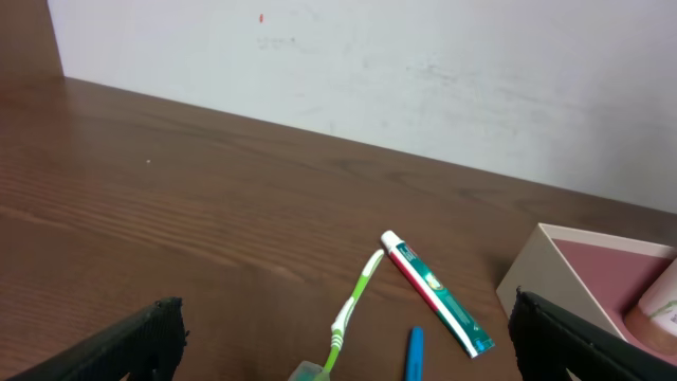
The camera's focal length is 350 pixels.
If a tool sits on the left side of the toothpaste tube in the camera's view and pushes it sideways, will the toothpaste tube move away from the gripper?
Yes.
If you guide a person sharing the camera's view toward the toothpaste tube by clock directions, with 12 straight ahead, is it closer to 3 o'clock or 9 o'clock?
3 o'clock.
